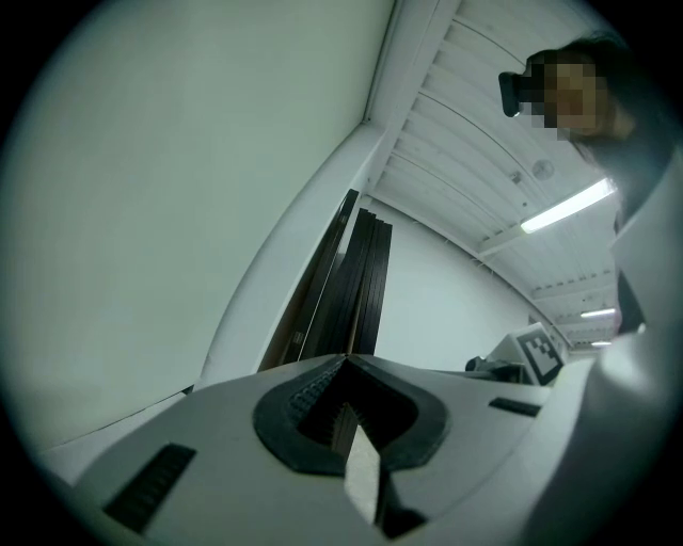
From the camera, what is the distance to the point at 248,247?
0.584m

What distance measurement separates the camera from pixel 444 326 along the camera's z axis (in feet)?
6.437

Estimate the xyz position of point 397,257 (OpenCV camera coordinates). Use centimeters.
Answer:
(70.7, -21.7, 203.0)

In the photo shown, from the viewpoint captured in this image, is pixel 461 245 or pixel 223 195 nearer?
pixel 223 195

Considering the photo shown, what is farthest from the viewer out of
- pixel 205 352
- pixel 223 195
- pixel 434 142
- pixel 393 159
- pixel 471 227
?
pixel 471 227

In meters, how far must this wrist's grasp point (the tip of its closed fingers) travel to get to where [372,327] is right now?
0.834

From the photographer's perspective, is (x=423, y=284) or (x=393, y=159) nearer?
(x=393, y=159)

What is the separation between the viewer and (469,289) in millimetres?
2206

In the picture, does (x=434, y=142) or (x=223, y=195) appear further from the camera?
(x=434, y=142)

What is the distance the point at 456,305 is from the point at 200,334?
276.0 centimetres

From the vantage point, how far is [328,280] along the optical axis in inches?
35.51

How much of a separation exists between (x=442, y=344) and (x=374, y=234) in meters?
1.902

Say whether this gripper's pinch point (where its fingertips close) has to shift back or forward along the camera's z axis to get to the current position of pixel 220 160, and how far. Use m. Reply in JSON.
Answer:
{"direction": "forward", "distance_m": 0.152}

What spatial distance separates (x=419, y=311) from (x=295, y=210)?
1875 millimetres

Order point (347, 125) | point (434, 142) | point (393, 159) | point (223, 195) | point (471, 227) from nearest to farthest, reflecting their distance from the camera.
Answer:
1. point (223, 195)
2. point (347, 125)
3. point (434, 142)
4. point (393, 159)
5. point (471, 227)

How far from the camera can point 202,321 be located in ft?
1.478

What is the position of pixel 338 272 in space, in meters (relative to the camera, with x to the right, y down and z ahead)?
(-0.026, -0.009, 0.933)

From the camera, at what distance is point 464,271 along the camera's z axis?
88.75 inches

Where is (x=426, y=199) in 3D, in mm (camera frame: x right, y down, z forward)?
(1147, -1029, 1965)

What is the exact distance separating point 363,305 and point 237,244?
0.698 metres

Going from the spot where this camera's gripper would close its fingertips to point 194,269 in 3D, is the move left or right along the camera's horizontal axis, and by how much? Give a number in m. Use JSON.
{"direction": "left", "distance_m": 0.410}

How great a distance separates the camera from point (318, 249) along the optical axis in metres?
0.835

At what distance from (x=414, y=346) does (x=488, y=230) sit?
197.5cm

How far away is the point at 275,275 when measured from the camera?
0.697 meters

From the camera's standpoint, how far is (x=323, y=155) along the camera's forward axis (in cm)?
82.2

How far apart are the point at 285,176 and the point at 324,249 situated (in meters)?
0.418

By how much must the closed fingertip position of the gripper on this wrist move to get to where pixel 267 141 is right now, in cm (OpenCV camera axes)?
(-23.0, -44.2, 25.3)
